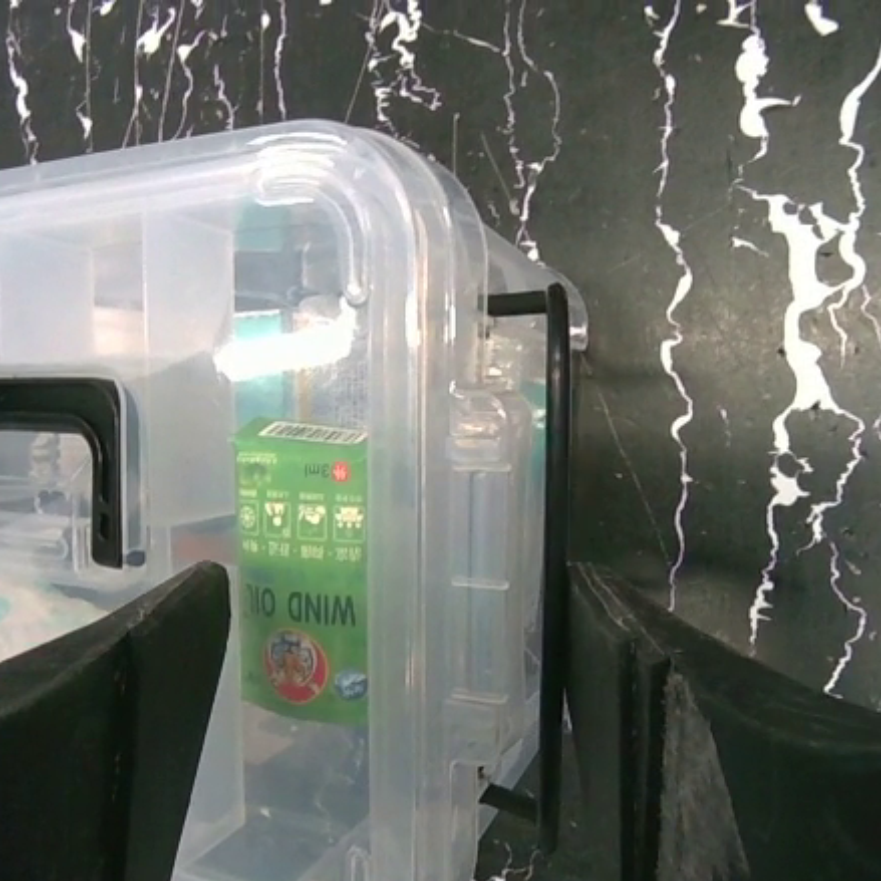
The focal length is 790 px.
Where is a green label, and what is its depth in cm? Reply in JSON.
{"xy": [300, 472], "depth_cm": 15.1}
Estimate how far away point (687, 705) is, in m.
0.08
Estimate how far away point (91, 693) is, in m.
0.09
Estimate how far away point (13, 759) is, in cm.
7.0
